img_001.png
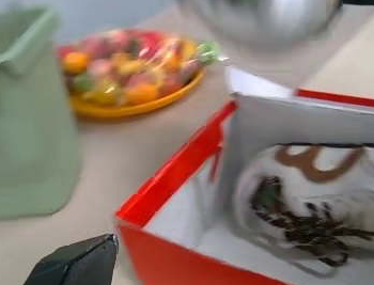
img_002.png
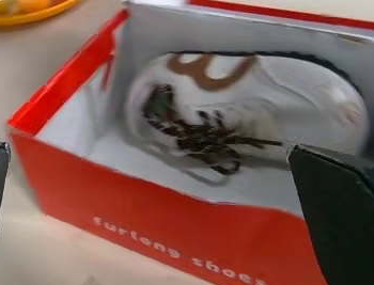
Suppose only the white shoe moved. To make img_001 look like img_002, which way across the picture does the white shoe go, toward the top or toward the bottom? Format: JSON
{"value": "toward the top"}
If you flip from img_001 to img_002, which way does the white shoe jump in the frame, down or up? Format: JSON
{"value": "up"}
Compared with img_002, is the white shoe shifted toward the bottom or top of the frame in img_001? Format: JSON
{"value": "bottom"}
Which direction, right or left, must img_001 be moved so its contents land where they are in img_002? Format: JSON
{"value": "left"}
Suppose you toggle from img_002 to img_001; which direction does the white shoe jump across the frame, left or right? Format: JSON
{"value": "right"}
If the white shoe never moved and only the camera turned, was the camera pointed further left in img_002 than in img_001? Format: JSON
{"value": "no"}
